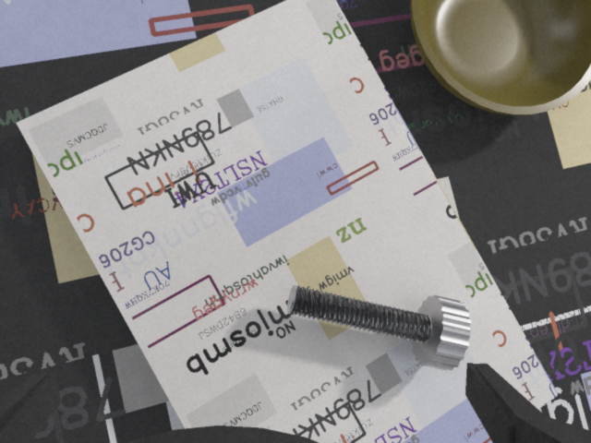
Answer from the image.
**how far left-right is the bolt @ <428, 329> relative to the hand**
Estimate: 2.0 inches to the right.

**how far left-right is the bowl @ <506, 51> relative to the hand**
Estimate: 3.8 inches to the right.

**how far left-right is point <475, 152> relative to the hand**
Estimate: 3.3 inches to the right.

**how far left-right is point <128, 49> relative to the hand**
Estimate: 2.2 inches to the left.

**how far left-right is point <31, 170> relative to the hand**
Estimate: 3.4 inches to the left.

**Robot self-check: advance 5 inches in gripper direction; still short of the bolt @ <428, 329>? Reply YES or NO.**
NO

